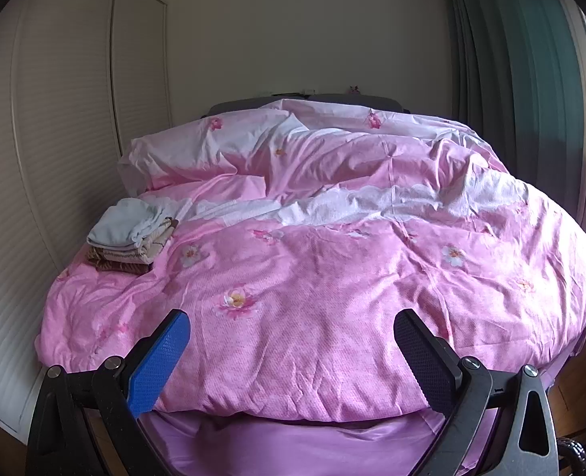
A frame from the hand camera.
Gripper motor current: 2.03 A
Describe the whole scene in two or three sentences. A bed with a pink and white floral cover fills most of a bedroom, with a small pile of folded fabric on its left side. A dark curtain hangs at the right, and a pale ridged surface stands at the left. Two black gripper fingers, one with a blue inner pad showing, reach in from the bottom corners.
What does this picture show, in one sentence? It shows a robot gripper's view of a bed with a pink floral cover and a small stack of folded cloth on it.
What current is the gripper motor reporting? 2.03 A
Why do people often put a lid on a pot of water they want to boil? The lid traps heat, so the water boils sooner.
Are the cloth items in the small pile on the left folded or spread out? Folded and stacked
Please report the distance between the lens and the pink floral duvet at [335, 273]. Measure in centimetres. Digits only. 42.7
